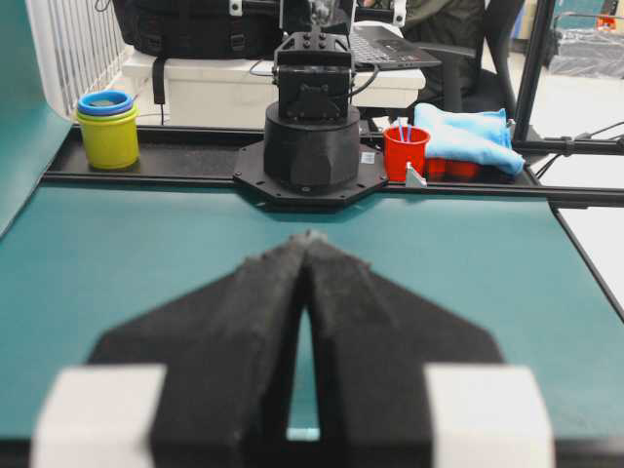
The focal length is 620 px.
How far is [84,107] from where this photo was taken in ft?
2.616

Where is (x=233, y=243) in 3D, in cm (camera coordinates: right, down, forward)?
(-7.6, 1.5, 70.1)

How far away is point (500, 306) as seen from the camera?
0.615m

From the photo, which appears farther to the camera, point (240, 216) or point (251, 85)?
point (251, 85)

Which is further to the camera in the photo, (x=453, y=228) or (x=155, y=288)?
(x=453, y=228)

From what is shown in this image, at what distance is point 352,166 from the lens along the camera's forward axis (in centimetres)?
75.8

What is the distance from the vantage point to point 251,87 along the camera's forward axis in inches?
47.18

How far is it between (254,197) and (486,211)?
29.6cm

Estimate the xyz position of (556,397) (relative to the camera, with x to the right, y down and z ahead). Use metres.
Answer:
(0.210, 0.137, 0.508)

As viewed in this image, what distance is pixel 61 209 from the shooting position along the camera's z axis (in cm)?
76.7

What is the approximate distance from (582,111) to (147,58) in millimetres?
2642

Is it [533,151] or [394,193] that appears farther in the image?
[533,151]

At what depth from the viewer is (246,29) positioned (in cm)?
117.4

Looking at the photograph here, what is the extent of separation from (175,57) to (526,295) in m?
0.840

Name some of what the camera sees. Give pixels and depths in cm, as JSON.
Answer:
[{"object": "red cup", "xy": [405, 151], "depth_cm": 81.5}]

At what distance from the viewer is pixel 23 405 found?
1.575 feet

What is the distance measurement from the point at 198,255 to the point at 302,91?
211 mm

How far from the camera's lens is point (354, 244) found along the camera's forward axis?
70.9cm
